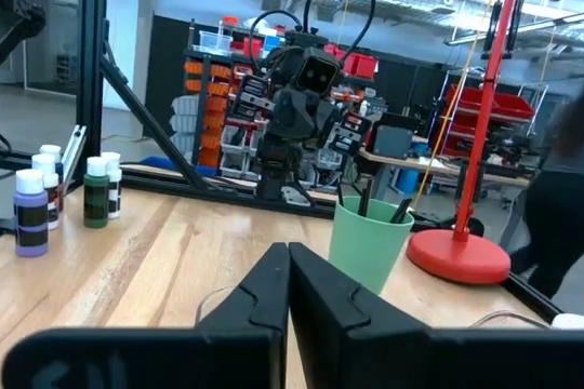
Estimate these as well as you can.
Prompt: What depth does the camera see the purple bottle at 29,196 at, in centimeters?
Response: About 38.2 cm.

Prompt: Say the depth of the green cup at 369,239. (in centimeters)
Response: About 36.4 cm.

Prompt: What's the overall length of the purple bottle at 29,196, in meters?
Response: About 0.101 m.

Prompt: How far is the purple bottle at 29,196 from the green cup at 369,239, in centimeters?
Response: About 36.8 cm.

